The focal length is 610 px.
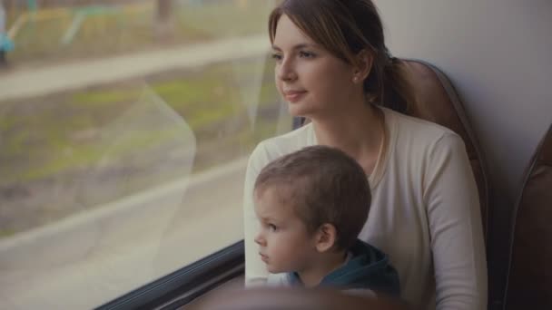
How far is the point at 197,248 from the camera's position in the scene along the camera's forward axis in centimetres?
165

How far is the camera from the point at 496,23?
1.64 metres

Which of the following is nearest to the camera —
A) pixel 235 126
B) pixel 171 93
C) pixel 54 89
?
pixel 54 89

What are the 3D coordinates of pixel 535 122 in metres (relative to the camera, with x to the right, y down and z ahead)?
(0.69, -0.09, 1.63)

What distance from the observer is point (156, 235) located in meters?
1.54

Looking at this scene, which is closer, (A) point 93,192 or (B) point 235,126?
(A) point 93,192

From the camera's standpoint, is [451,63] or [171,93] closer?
[171,93]

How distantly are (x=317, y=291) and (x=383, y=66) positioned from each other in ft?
3.19

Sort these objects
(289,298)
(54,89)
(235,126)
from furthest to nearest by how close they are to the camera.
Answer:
(235,126)
(54,89)
(289,298)

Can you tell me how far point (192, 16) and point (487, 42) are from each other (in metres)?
0.81

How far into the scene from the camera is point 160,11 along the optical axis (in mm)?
1332

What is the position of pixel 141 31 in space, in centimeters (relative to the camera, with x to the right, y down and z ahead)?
(-29, -26, 130)

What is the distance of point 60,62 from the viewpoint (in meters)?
1.15

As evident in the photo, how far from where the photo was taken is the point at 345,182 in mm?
1038

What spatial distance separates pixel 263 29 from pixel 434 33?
0.49 meters

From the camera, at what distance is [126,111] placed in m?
1.34

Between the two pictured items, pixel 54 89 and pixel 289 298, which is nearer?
pixel 289 298

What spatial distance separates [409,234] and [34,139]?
2.46ft

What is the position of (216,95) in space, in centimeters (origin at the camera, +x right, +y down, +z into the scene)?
(-16, -16, 160)

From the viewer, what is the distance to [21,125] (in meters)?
1.12

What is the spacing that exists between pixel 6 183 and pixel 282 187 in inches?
20.0

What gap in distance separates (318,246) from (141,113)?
55 cm

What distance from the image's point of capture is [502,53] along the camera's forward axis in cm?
165
